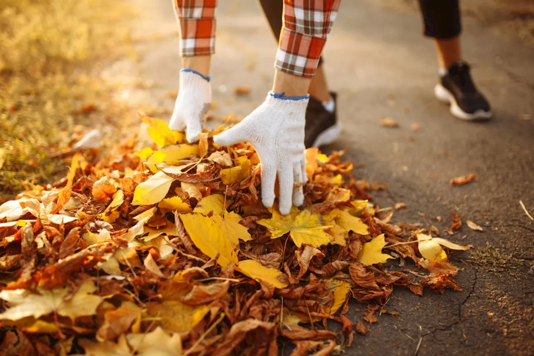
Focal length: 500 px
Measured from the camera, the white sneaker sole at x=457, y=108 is 1.370 m away.
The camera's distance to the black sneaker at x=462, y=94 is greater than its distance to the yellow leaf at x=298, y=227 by 0.522 m.
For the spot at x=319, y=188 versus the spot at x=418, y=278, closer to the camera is the spot at x=418, y=278.
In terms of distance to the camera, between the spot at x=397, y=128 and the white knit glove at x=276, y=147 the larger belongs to the spot at x=397, y=128.
